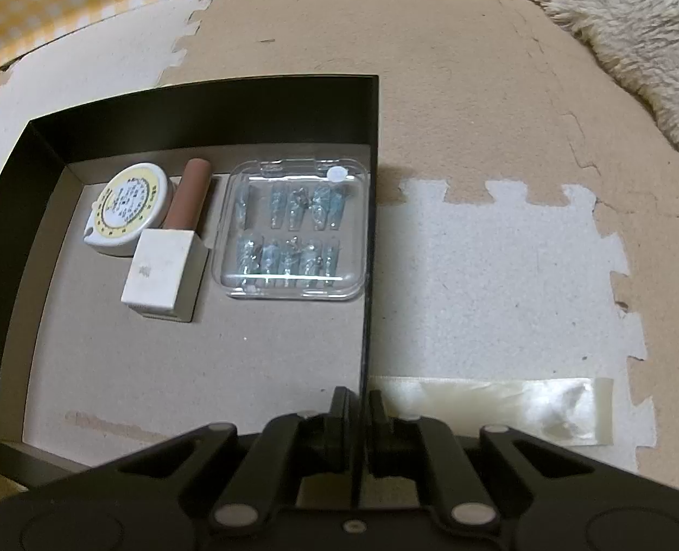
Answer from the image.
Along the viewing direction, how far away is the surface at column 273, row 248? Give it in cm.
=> Roughly 19.1 cm.
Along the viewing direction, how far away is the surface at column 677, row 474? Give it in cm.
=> Roughly 13.4 cm.
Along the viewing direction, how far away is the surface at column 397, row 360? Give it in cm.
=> Roughly 17.3 cm.
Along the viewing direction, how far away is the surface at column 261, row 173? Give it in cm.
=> Roughly 20.3 cm.
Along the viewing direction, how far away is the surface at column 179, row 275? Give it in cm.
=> Roughly 17.2 cm.
